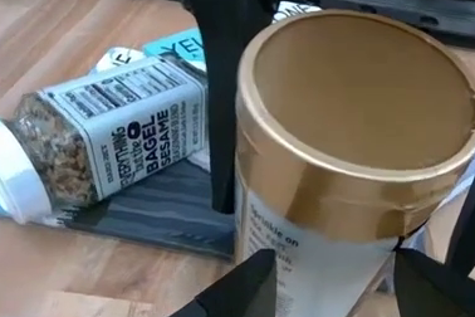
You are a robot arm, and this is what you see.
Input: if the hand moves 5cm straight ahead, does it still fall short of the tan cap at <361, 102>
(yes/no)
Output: No.
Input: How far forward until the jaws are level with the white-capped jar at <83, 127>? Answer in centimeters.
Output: 7.1
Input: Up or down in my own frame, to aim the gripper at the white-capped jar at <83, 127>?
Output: up
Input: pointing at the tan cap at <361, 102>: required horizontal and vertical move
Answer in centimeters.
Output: right by 1.1 / up by 4.0
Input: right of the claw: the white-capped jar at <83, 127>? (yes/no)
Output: No.
